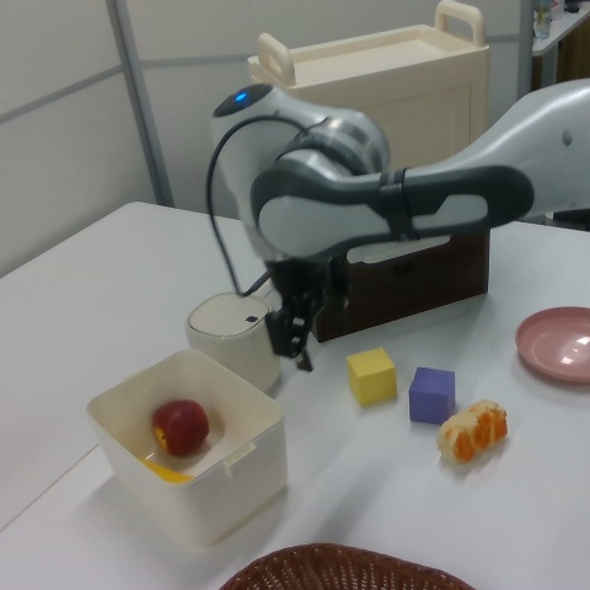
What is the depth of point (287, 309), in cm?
88.0
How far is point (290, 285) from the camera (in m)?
0.862
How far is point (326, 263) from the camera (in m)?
0.873
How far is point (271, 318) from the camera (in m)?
0.871
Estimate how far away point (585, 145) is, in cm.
60.3
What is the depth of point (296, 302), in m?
0.881
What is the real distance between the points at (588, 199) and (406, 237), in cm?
15.7
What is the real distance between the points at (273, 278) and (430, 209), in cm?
28.6
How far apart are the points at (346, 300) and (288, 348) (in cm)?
12.2
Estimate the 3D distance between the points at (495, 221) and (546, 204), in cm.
4.6
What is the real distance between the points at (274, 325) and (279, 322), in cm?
1.1
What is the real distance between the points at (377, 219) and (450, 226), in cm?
6.3
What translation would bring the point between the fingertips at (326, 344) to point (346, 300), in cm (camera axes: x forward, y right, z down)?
-0.2, 2.5, -5.7
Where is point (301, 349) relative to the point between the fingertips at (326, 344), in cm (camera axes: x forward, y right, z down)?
-6.4, -2.8, 0.2
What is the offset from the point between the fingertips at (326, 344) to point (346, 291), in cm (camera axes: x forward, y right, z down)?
-0.5, 2.5, -6.8
